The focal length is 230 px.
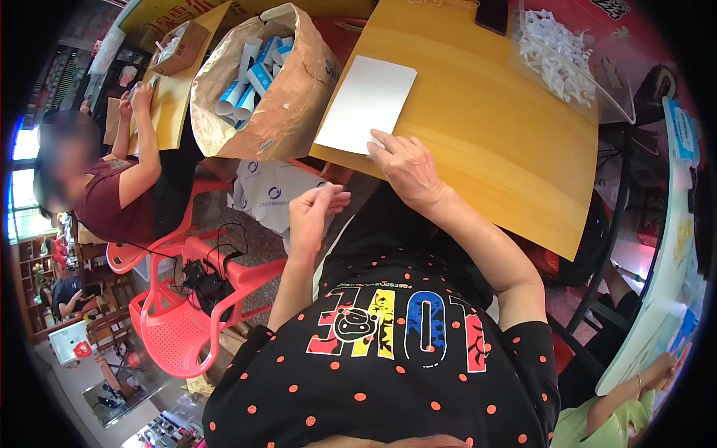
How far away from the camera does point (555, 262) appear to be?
42.6cm

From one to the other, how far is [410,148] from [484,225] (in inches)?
6.10

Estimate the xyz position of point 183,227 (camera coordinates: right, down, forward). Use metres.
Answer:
(-0.762, 0.025, 0.759)

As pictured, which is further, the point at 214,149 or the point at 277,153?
the point at 277,153

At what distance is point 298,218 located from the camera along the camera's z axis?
342mm

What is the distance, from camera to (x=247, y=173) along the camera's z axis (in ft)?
2.678

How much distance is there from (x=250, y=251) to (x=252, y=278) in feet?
1.235

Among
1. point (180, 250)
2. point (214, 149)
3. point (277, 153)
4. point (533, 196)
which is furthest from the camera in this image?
point (180, 250)

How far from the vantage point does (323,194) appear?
0.348 m

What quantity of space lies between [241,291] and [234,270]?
0.086 m

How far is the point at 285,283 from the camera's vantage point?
354 millimetres

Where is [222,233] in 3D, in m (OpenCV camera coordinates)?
(-0.771, 0.062, 1.104)

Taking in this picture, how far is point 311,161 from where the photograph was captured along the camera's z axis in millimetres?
660

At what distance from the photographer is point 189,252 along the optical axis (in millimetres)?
798

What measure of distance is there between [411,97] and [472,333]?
36.6 centimetres

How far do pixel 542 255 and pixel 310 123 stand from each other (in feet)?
2.110

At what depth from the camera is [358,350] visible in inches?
7.81

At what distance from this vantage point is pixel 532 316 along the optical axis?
0.715 ft

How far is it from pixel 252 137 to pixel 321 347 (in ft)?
1.172

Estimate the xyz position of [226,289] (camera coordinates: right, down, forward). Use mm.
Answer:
(-538, 266, 771)

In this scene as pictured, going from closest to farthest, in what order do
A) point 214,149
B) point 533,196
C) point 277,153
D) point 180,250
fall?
point 533,196 → point 214,149 → point 277,153 → point 180,250

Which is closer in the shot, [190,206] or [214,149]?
[214,149]
